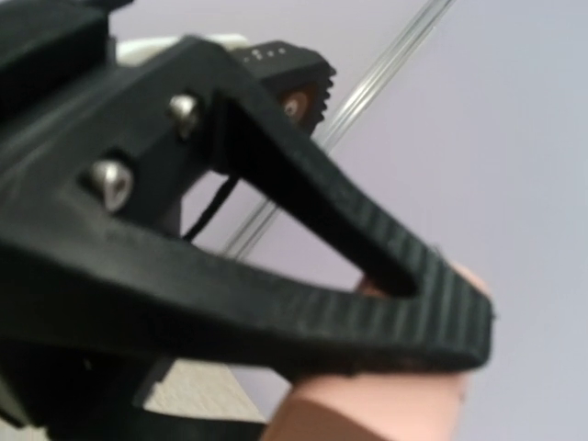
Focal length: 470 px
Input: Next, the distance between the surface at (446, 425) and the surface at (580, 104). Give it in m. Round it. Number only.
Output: 0.72
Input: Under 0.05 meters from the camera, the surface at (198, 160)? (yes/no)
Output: no
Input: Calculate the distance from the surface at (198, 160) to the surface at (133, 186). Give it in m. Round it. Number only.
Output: 0.02
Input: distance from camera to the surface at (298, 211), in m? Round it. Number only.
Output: 0.08
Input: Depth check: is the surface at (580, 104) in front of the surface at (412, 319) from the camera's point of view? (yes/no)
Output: no
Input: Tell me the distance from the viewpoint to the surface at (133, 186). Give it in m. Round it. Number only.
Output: 0.06
